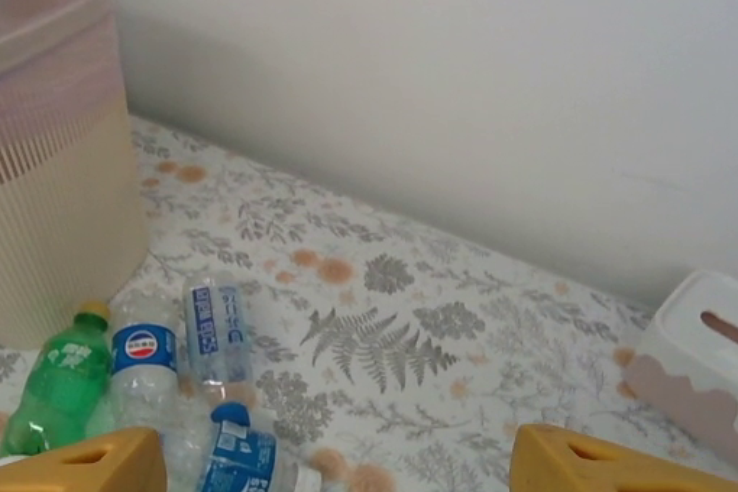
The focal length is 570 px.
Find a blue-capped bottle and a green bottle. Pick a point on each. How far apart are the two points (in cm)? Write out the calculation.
Blue-capped bottle: at (145, 372), depth ≈ 48.1 cm
Green bottle: at (67, 382), depth ≈ 46.9 cm
Gap in the image plane ≈ 6.2 cm
Depth gap = 48.1 - 46.9 = 1.2 cm
Straight-line distance = √(gap in the image plane² + depth gap²) = √(6.2² + 1.2²) = 6.3 cm
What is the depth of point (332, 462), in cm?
48.5
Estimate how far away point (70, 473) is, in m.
0.07
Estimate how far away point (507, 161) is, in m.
0.67
